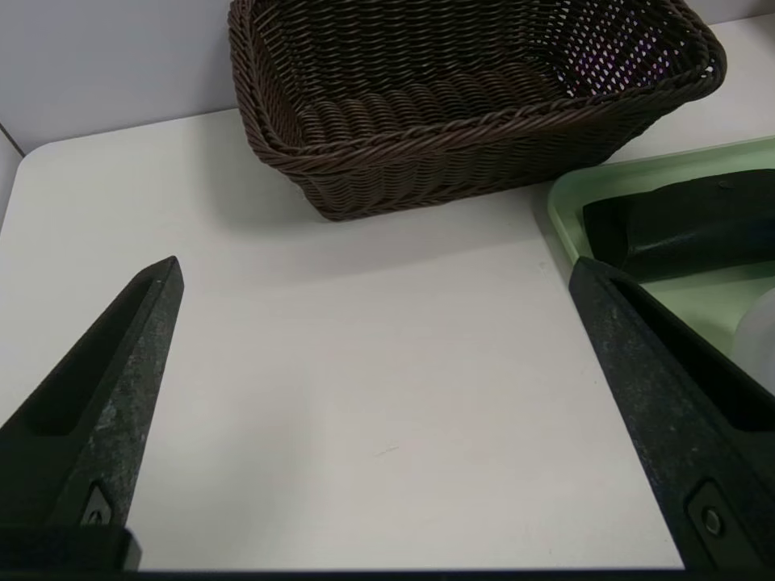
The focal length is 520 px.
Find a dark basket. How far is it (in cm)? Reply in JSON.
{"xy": [421, 102], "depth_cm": 45.0}
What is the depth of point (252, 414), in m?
0.326
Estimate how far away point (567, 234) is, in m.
0.362
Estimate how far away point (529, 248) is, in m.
0.370
